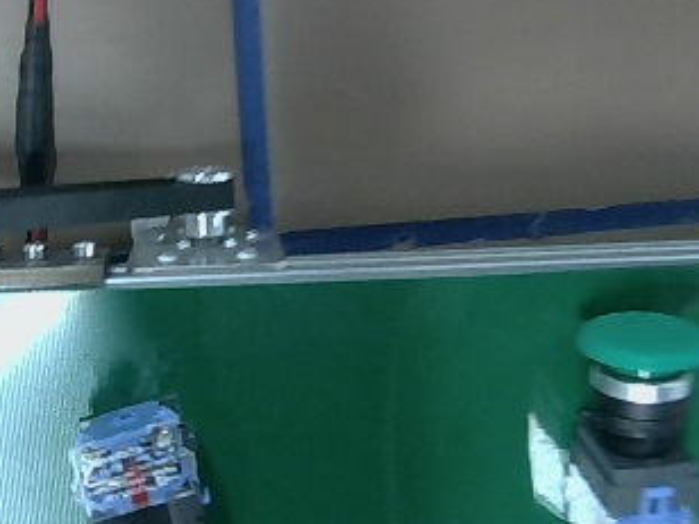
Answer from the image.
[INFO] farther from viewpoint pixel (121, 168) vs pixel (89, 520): Pixel (121, 168)
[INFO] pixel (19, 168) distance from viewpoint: 36.6 centimeters
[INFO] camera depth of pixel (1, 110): 36.6 centimeters
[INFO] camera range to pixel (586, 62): 39.5 centimeters
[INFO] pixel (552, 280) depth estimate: 33.2 centimeters
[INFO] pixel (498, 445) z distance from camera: 34.3 centimeters
